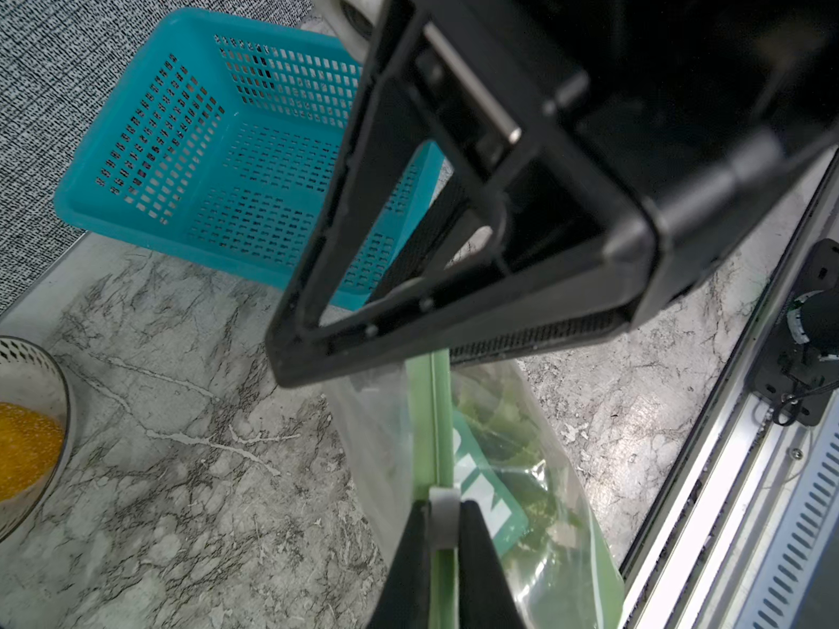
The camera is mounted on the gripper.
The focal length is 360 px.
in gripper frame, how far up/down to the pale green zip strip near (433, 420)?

Up: 0.023 meters

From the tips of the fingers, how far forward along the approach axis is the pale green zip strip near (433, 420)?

Roughly 0.009 meters

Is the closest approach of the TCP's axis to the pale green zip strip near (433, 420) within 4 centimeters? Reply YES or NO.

YES

